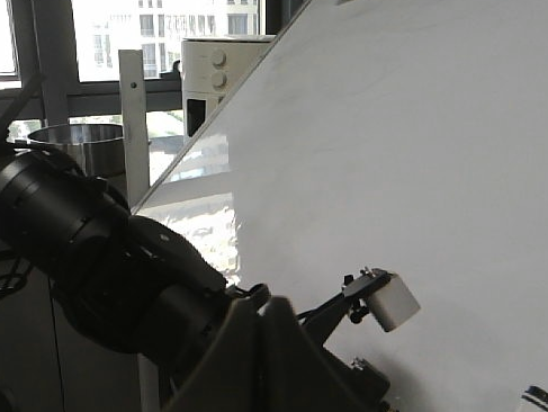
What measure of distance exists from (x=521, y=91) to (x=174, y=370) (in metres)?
0.375

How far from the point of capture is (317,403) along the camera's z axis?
0.247 feet

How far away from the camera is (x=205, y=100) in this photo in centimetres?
135.8

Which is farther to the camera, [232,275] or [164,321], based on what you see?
[232,275]

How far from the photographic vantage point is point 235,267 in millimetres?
623

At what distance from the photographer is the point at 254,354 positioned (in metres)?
0.090

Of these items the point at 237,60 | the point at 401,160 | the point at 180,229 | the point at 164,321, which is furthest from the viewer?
the point at 237,60

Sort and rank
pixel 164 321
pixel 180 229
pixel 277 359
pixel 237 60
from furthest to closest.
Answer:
pixel 237 60, pixel 180 229, pixel 164 321, pixel 277 359

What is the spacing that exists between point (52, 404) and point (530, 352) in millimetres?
898

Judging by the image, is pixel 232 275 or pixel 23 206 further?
pixel 232 275

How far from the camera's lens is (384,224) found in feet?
1.644

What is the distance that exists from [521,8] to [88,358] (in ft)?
2.880

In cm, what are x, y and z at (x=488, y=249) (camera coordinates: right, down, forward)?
(15.8, 3.2, 41.2)

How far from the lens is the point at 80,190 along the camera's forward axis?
0.308 m

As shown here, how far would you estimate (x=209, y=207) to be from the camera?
75.1 cm

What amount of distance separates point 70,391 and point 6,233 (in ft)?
2.658

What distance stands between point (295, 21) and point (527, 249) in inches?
26.54

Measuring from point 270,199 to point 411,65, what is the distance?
0.222 metres

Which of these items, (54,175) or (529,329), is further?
(529,329)

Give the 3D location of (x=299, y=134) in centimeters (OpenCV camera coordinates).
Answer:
(3.3, -9.2, 70.2)

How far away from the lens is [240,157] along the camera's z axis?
2.560 ft

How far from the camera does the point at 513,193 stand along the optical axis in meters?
0.426

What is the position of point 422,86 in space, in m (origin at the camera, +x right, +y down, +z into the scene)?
(0.157, -0.127, 0.584)
